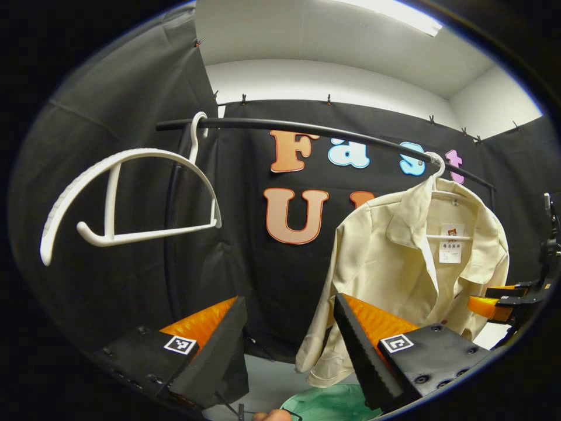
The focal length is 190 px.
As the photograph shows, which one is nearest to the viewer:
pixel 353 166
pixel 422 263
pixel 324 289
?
pixel 422 263

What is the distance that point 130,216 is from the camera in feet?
1.30

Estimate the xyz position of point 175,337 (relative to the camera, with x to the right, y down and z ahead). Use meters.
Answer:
(-0.055, 0.073, 0.062)

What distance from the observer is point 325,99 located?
104.6 cm

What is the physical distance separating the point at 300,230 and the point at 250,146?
23.13 inches

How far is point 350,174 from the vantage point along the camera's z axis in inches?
34.77

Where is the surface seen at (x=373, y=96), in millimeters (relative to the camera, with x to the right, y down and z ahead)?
(696, -995, 1044)

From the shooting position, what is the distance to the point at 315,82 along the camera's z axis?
1.08 meters

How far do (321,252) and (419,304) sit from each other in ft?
2.05

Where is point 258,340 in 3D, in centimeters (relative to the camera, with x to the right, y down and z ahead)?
(-15.7, 93.3, 91.6)

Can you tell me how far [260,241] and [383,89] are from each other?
1622 mm

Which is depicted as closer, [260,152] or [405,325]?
[405,325]

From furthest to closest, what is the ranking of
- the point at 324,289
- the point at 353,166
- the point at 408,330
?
the point at 353,166 → the point at 324,289 → the point at 408,330

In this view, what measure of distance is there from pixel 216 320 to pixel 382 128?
1216 mm

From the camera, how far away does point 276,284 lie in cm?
89.8

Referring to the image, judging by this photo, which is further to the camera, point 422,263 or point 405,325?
point 422,263

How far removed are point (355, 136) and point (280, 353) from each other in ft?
4.49

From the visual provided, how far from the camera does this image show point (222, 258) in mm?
882

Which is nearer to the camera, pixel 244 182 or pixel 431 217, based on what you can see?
pixel 431 217

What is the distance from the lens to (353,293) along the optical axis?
32.0cm

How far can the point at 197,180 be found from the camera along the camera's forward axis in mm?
782

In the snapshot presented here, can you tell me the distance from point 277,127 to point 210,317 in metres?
0.27

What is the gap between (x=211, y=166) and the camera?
903 millimetres
